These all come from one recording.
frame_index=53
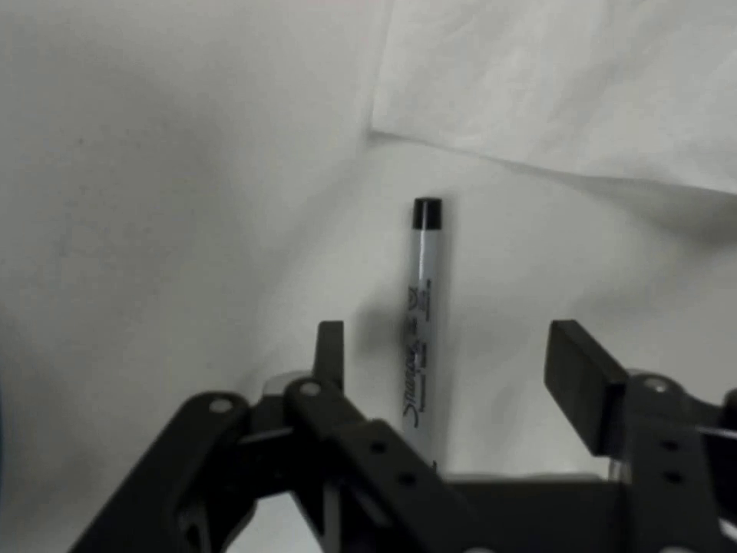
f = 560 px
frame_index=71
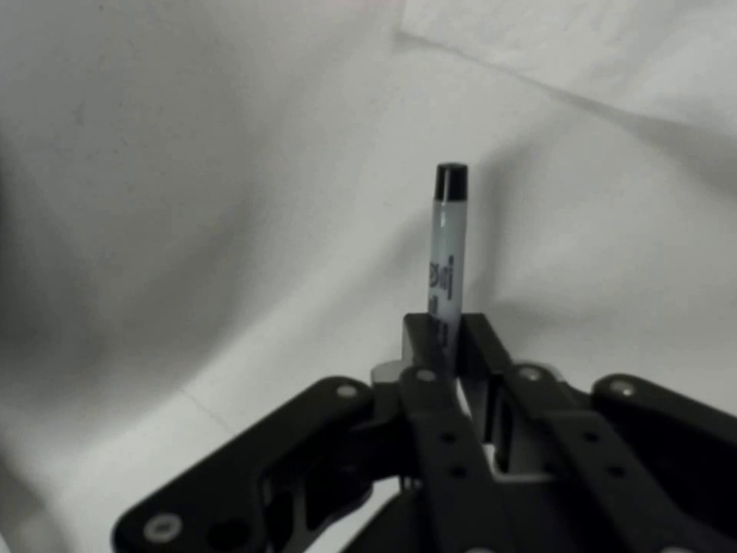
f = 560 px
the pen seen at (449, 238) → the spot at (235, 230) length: 7 centimetres
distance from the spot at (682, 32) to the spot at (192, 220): 15 centimetres
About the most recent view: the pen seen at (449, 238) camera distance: 16 centimetres
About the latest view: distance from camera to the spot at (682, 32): 16 centimetres
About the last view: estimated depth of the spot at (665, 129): 17 centimetres
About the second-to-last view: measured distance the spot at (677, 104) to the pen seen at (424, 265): 10 centimetres
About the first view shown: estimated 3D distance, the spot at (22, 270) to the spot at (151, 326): 4 centimetres
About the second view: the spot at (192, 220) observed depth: 17 centimetres
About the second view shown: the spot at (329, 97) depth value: 16 centimetres
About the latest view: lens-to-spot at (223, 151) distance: 17 centimetres
